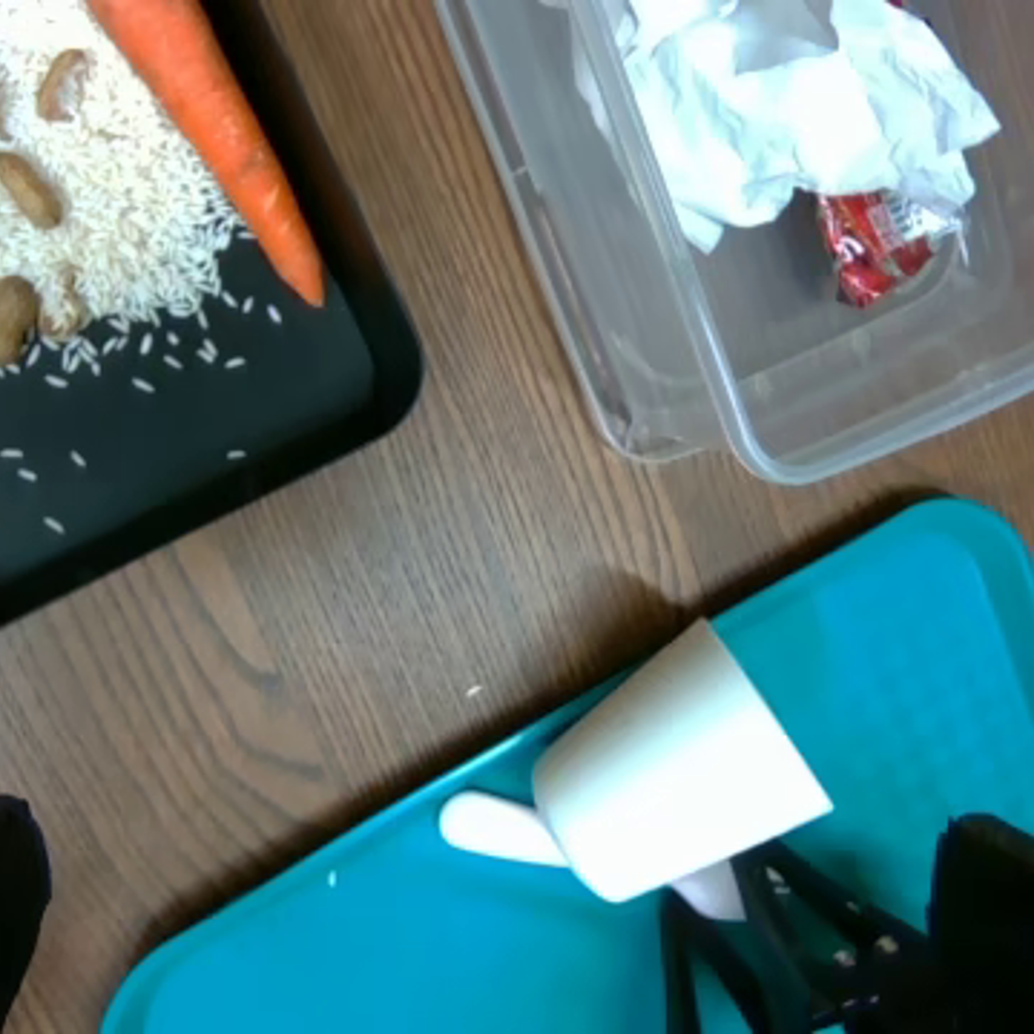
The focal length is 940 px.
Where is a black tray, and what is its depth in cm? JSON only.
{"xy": [196, 446], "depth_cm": 31.6}
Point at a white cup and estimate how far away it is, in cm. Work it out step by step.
Position in the image: (676, 785)
Endpoints: (564, 850), (772, 712)
Size in pixels = √((772 − 564)² + (850 − 712)²) = 250 px
Actual size ≈ 8.6 cm
Distance = focal length × actual size ÷ size in pixels = 940 × 8.6 ÷ 250 = 32.3 cm
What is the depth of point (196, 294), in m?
0.308
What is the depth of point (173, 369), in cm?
31.1
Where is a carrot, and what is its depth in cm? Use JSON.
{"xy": [159, 47], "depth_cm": 27.1}
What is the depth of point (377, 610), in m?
0.342
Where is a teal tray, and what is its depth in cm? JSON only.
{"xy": [415, 937], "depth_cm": 35.8}
